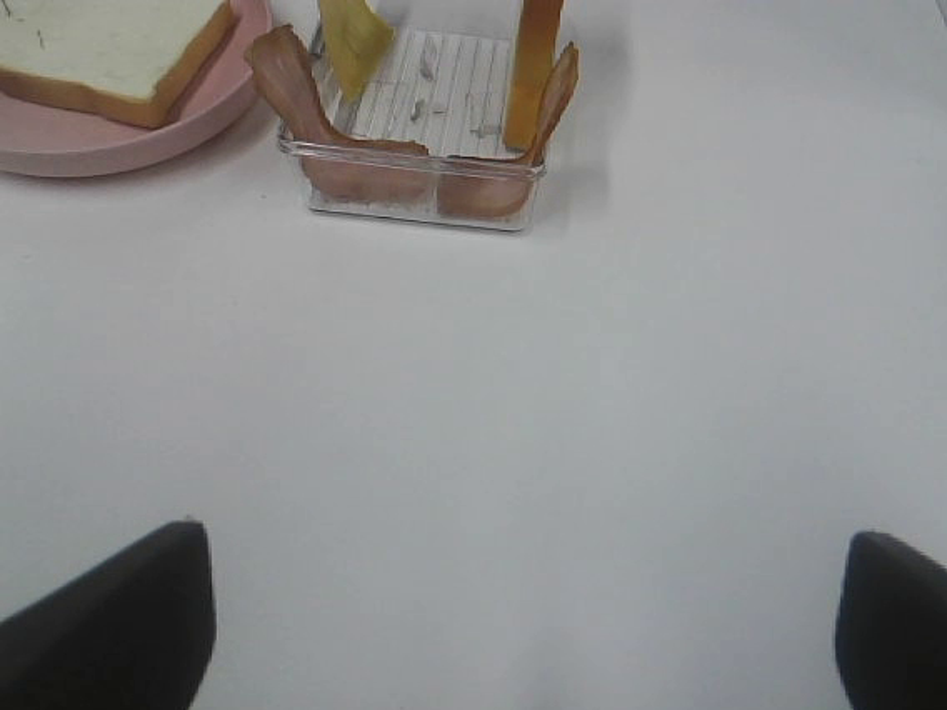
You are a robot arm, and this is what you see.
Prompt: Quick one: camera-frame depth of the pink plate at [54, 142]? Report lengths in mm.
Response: 448

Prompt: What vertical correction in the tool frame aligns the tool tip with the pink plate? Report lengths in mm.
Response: up by 25

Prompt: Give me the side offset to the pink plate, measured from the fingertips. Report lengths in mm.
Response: left by 248

